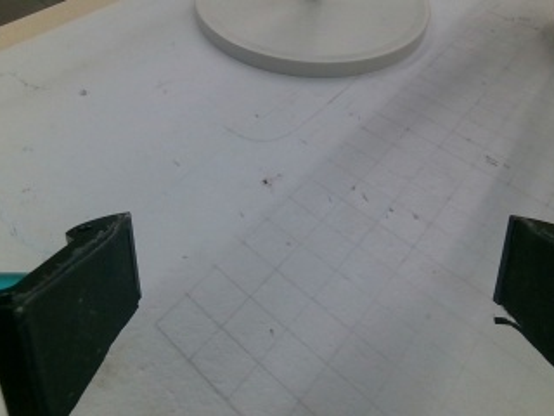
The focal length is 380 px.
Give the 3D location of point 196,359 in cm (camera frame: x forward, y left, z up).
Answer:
(16.6, 3.6, -6.7)

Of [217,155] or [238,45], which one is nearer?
[217,155]

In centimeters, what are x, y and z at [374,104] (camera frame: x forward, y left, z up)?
(26.9, -7.0, 7.4)

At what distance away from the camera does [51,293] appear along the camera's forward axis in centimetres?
6.2

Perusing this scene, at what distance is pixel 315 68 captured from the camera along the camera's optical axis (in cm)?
28.0

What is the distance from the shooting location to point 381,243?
0.203 meters

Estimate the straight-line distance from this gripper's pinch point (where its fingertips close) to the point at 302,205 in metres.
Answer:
0.104

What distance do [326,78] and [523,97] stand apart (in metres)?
0.149

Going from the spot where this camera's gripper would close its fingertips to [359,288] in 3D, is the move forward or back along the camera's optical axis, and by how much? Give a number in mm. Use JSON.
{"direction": "forward", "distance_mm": 75}

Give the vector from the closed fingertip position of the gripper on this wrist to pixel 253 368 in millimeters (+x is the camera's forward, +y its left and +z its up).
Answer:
(52, 20, -63)

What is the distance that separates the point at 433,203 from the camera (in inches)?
8.65

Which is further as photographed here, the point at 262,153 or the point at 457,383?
the point at 262,153

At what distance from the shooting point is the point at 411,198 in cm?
22.1

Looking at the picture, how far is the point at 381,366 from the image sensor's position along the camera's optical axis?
16.7 centimetres

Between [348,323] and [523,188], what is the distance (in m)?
0.144

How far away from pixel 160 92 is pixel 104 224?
0.207m

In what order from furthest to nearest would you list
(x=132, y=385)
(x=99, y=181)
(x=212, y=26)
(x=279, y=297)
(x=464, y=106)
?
1. (x=212, y=26)
2. (x=464, y=106)
3. (x=99, y=181)
4. (x=279, y=297)
5. (x=132, y=385)

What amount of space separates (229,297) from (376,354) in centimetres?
7.3

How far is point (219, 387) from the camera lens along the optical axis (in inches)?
6.30

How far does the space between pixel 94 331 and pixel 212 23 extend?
28.9 centimetres

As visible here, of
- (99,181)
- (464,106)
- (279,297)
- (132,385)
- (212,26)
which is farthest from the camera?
(212,26)

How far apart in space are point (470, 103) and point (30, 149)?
0.303m

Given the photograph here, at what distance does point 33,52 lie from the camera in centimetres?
29.6

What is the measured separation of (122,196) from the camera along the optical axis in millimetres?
217

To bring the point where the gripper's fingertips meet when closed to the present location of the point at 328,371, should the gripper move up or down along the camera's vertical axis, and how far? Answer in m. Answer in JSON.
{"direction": "down", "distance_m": 0.065}

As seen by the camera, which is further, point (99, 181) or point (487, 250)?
point (99, 181)

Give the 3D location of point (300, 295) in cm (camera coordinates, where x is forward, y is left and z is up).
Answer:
(18.5, -1.1, -4.3)
